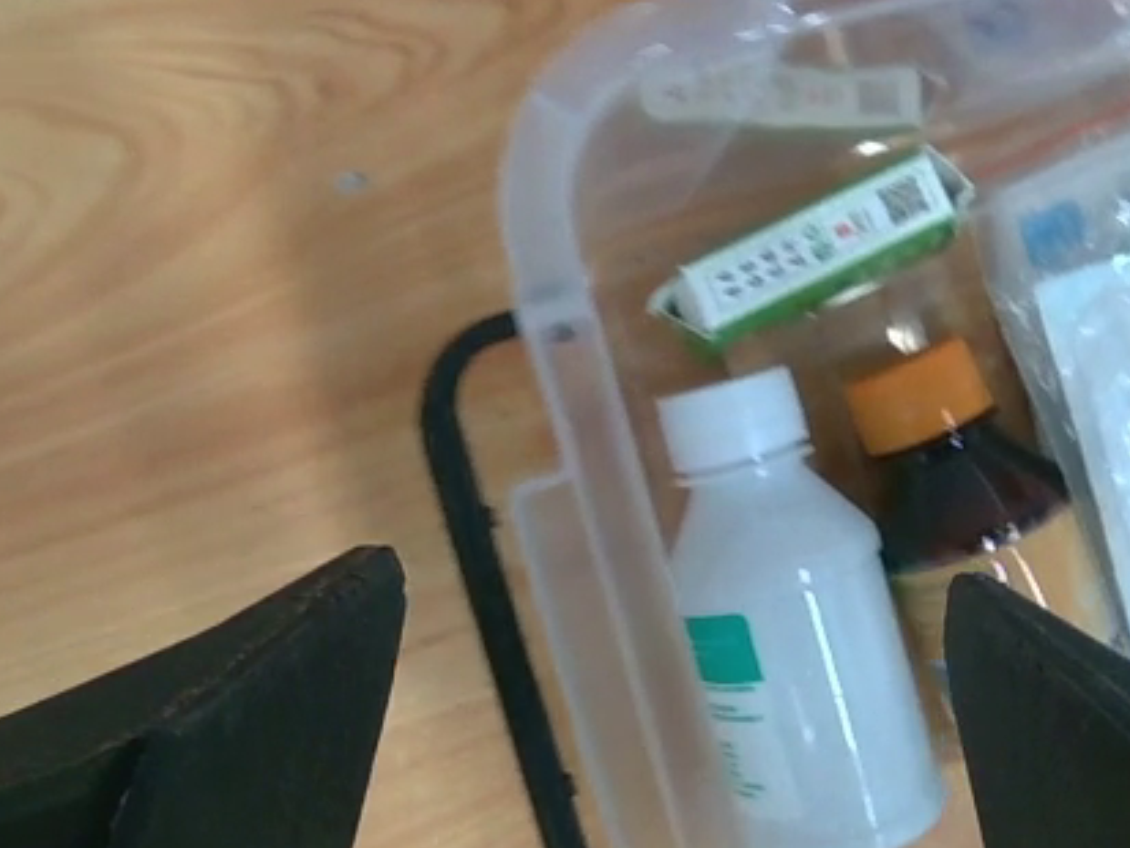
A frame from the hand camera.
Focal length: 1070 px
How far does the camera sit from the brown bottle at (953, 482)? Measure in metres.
Its depth is about 0.22 metres.
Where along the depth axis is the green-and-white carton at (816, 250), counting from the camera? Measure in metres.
Somewhere near 0.22 metres.
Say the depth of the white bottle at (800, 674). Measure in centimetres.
21 centimetres from the camera.
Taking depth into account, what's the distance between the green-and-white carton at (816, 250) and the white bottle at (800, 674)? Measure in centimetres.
Estimated: 8 centimetres.
